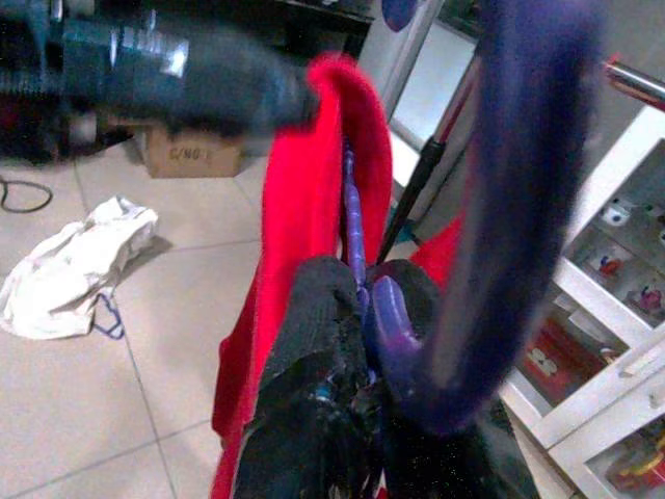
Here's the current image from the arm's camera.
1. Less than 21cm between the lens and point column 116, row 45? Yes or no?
yes
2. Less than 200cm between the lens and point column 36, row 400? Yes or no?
yes
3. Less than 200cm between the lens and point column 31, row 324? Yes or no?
yes
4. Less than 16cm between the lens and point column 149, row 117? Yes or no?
yes
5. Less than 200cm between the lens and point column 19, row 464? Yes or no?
yes
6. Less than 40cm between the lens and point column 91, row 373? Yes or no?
no
